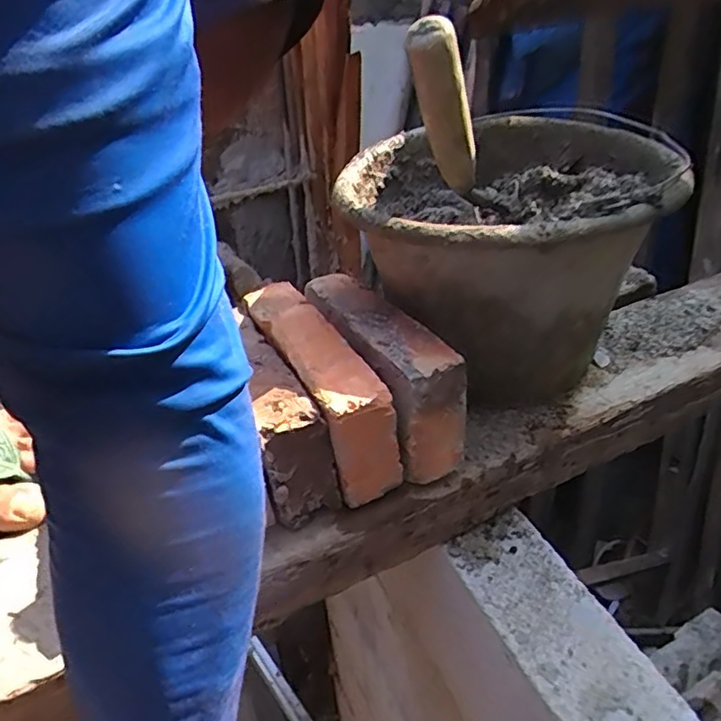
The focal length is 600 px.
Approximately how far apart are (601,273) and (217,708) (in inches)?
12.91

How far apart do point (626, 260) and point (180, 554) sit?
31.8 cm

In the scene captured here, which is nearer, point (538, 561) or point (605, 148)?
point (538, 561)

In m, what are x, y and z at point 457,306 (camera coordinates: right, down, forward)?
(0.067, -0.037, 0.410)

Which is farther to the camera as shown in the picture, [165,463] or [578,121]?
[578,121]

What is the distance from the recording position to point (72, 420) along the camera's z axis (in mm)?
191

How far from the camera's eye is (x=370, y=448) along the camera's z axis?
36.5cm

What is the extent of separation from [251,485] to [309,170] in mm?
549

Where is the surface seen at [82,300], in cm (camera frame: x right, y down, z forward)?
(-7.8, -1.7, 16.7)

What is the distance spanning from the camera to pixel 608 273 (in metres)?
0.391

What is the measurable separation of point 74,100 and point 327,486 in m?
0.282

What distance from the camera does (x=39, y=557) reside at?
0.385 meters

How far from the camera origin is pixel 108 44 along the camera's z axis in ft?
0.483

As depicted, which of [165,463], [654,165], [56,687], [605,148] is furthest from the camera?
[605,148]

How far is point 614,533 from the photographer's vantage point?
2.444 meters

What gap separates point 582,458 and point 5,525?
423 millimetres

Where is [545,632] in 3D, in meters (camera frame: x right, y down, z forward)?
(0.121, 0.177, 0.388)

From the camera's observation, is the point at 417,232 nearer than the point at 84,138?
No

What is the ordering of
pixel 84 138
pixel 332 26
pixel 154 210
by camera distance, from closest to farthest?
pixel 84 138, pixel 154 210, pixel 332 26

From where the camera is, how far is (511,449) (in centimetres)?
44.1

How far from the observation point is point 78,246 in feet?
0.520

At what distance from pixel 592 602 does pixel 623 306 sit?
0.309 metres

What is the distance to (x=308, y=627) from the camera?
1.085 m
